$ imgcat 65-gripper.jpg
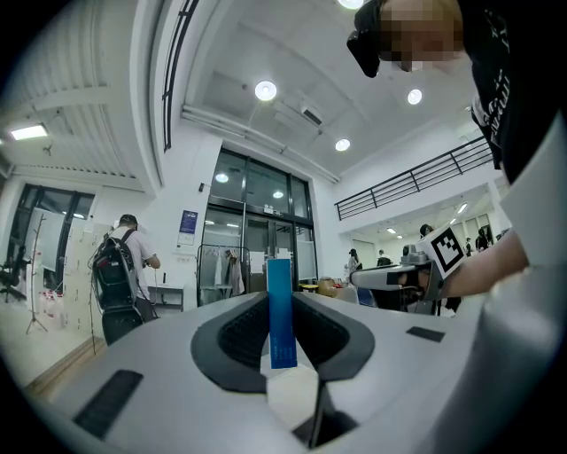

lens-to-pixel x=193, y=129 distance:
2.82 meters
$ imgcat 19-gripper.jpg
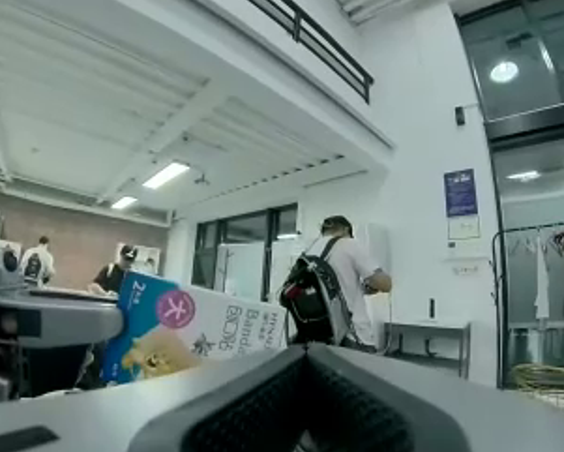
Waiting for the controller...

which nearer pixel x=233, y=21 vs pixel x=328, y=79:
pixel x=233, y=21
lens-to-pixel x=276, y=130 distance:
2.91 meters
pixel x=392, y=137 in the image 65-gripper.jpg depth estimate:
3.46 meters
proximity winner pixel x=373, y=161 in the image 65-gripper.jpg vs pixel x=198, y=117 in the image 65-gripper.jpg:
pixel x=198, y=117 in the image 65-gripper.jpg
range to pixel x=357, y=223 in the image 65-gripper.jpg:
4.62 meters
